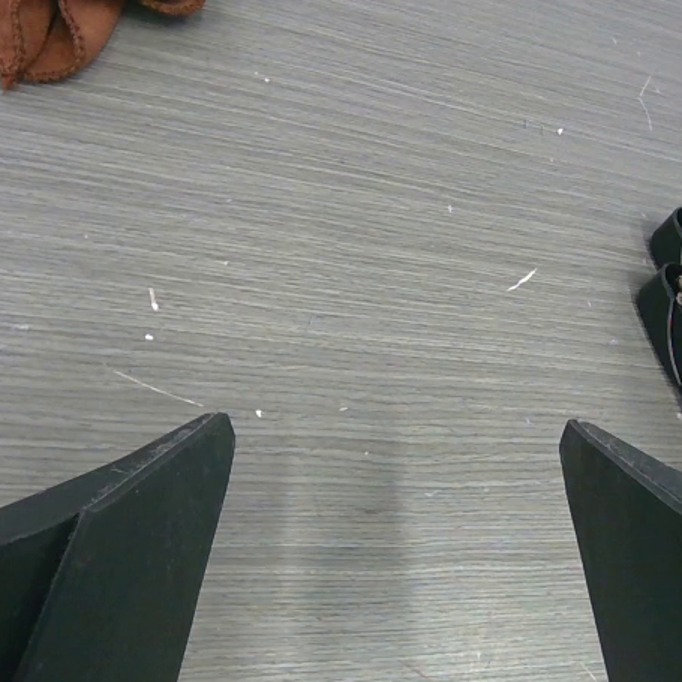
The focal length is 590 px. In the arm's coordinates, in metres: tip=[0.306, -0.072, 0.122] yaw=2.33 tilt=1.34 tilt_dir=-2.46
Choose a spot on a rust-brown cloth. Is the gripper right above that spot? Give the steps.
Rust-brown cloth: pixel (38, 41)
Where the gripper would land: (316, 509)
Offset right in the picture ~ -0.146 m
Offset up in the picture ~ 0.195 m
Picture right, in the arm's axes = (cos(yaw), sin(yaw)) = (cos(2.33), sin(2.33)) = (-0.688, 0.725)
Picture up, in the arm's axes = (-sin(yaw), cos(yaw)) = (-0.725, -0.688)
Move = offset right * picture right + offset up * picture up = -0.146 * (-0.688, 0.725) + 0.195 * (-0.725, -0.688) = (-0.041, -0.240) m
Goal = tip + move = (0.306, -0.072) + (-0.041, -0.240) = (0.265, -0.312) m
Distance to move = sqrt((-0.041)**2 + (-0.240)**2) = 0.243 m
Lined up (within 0.02 m)? 0.243 >= 0.02, so no
